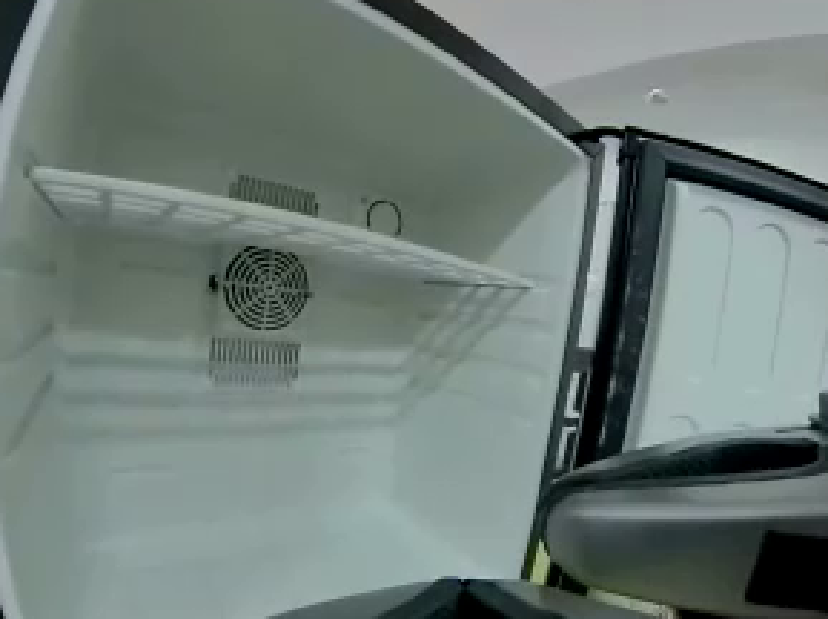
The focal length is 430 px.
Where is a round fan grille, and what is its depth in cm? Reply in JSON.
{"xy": [259, 288], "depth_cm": 35.8}
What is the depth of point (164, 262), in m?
0.30
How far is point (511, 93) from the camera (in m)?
0.26
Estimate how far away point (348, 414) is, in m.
0.45
